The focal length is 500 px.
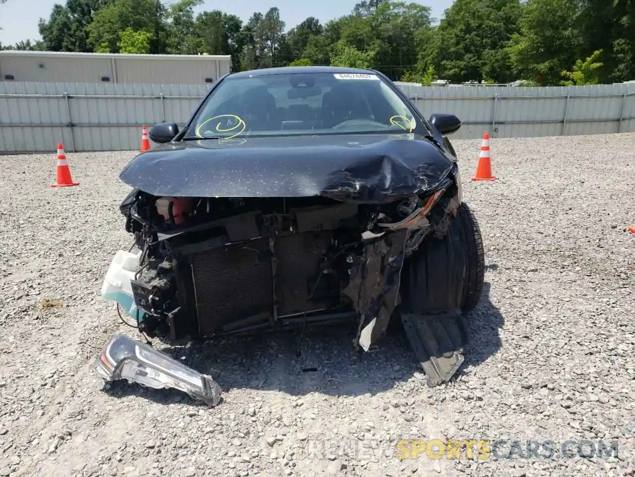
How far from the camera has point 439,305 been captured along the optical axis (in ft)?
9.21

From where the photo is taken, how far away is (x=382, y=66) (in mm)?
73938

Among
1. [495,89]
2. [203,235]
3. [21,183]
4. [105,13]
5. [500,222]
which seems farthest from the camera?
[105,13]

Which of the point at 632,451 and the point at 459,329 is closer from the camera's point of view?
the point at 632,451

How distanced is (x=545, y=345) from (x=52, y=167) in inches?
419

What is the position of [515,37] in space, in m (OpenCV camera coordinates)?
(15.13, -15.36, 37.91)

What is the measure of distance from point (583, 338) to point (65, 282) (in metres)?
3.85

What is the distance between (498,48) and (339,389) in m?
51.9

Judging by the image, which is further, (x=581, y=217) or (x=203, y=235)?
(x=581, y=217)

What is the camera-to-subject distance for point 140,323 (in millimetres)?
2615

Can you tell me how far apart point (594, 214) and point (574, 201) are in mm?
702

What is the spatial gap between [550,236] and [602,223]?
33.3 inches

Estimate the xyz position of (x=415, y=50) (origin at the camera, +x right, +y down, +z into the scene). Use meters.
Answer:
(14.65, -28.01, 74.06)

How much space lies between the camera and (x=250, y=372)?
271cm

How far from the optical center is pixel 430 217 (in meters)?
2.60

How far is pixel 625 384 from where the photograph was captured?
251 centimetres

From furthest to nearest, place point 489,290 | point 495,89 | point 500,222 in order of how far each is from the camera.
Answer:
point 495,89 → point 500,222 → point 489,290

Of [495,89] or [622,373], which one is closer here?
[622,373]

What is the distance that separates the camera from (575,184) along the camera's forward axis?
25.0 feet

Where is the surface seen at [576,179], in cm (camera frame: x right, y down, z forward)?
(420, -96, 805)

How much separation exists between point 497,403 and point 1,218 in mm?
6229

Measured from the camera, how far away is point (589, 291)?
12.2 ft

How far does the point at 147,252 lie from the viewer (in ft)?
8.54
